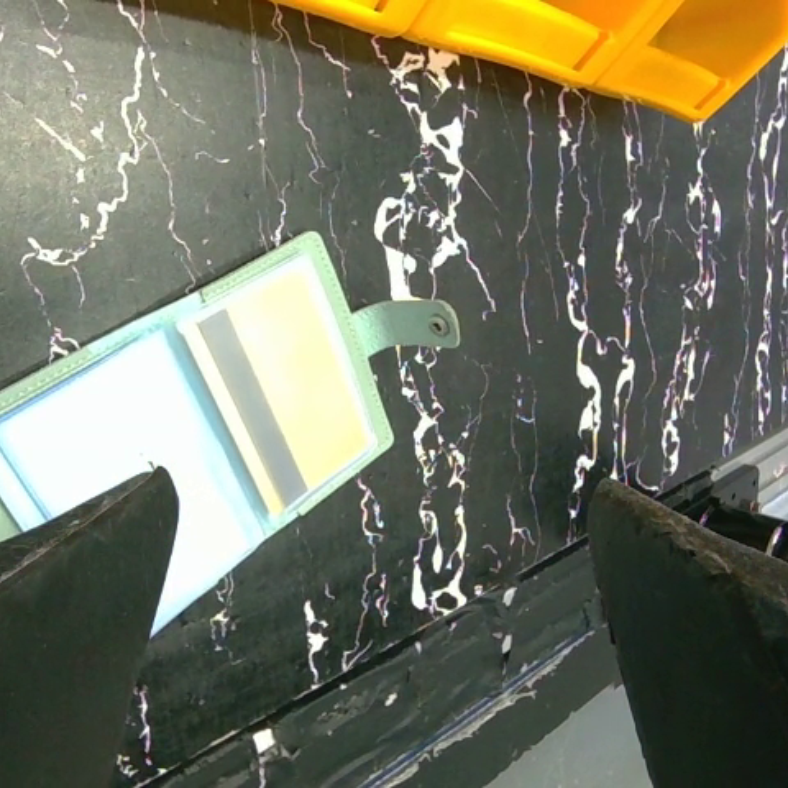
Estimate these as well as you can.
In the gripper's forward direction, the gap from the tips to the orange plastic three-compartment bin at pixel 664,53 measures 0.275 meters.
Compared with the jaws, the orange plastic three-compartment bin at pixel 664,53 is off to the right.
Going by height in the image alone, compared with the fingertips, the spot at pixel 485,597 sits lower.
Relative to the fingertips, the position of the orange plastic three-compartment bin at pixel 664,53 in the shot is higher.
